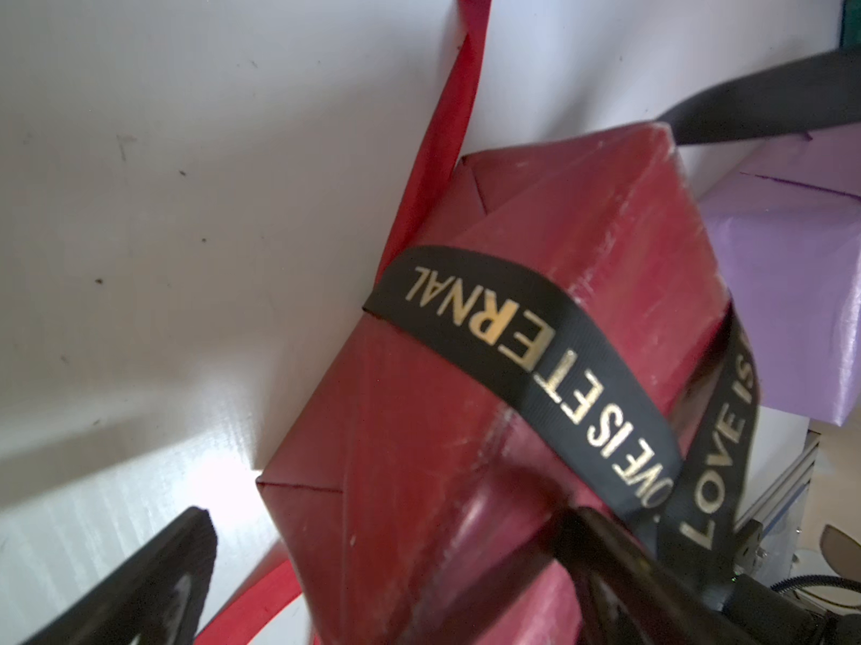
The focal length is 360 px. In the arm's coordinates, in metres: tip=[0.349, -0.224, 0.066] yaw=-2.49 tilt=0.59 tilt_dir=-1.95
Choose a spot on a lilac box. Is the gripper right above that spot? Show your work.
Lilac box: at (805, 216)
Where the gripper would land: (390, 525)
Error right in the image ≈ 0.232 m
Error up in the image ≈ 0.082 m
Image right, in the arm's axes = (cos(yaw), sin(yaw)) = (cos(-2.49), sin(-2.49)) = (-0.795, -0.606)
Image up, in the arm's axes = (-sin(yaw), cos(yaw)) = (0.606, -0.795)
Move = error right × image right + error up × image up = 0.232 × (-0.795, -0.606) + 0.082 × (0.606, -0.795) = (-0.135, -0.206) m
New position = tip + move = (0.349, -0.224) + (-0.135, -0.206) = (0.214, -0.430) m
Length of the move = √((-0.135)² + (-0.206)²) = 0.246 m
Lined up (within 0.02 m)? 0.246 ≥ 0.02, so no
